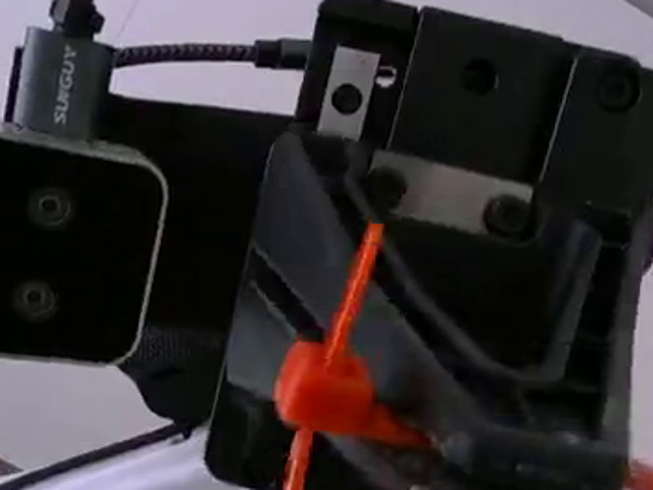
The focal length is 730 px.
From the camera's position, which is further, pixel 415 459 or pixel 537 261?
pixel 537 261

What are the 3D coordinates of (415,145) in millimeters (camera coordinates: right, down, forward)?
(16, -19, 137)

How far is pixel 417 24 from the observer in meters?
0.137

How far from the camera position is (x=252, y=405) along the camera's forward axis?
0.459ft

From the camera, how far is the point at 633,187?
13.0 centimetres

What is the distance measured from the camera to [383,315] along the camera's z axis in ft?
0.262

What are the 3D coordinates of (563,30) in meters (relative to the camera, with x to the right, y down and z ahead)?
(0.250, -0.227, 0.787)

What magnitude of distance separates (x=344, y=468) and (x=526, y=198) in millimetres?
68

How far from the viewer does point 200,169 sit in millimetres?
153

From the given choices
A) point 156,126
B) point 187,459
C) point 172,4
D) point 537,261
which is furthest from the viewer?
point 172,4

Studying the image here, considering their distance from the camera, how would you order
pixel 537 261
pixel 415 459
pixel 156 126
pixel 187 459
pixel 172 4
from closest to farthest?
pixel 415 459
pixel 537 261
pixel 156 126
pixel 187 459
pixel 172 4

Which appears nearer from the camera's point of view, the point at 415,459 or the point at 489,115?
the point at 415,459

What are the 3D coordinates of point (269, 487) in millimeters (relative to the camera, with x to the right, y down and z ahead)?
(-11, 48, 142)

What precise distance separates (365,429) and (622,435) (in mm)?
23

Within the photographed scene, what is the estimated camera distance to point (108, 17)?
0.744 metres

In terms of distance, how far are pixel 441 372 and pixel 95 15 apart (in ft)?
0.332

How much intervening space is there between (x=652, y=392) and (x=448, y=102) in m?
0.615

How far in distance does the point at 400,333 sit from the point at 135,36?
0.739 metres

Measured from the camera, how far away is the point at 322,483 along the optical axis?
5.98 inches

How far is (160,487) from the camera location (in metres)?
0.243

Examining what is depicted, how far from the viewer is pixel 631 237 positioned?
0.382 ft

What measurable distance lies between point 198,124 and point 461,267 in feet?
0.213

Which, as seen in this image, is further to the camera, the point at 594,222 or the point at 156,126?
the point at 156,126
